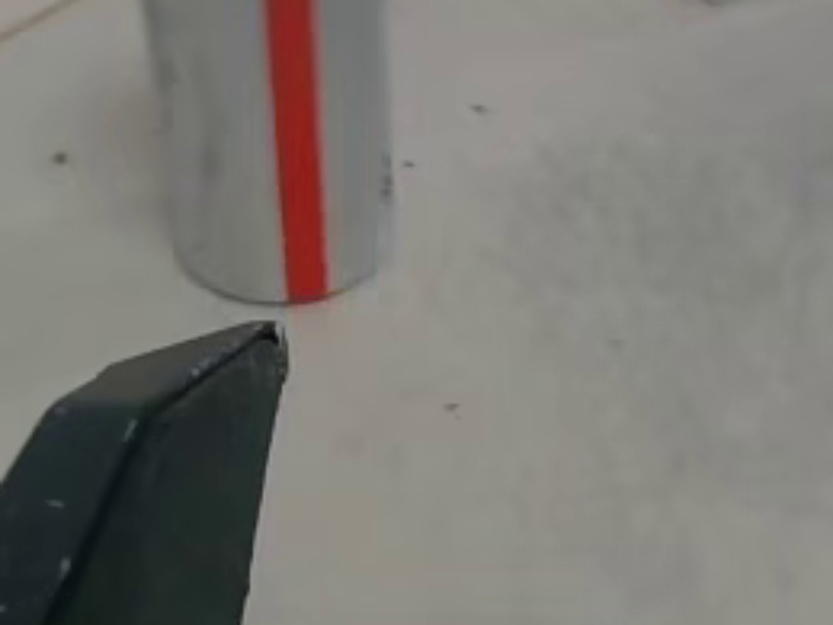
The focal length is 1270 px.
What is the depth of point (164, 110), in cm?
26.5
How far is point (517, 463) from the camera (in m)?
0.26
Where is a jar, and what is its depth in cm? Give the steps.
Location: (261, 20)
Edges: (147, 34), (384, 16)
Size in the image = √((384 − 147)² + (34 − 16)²) = 238 px
Actual size ≈ 4.7 cm
Distance from the camera = focal length × actual size / size in the image = 1270 × 4.7 / 238 = 25.1 cm
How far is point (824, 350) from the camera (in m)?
0.29
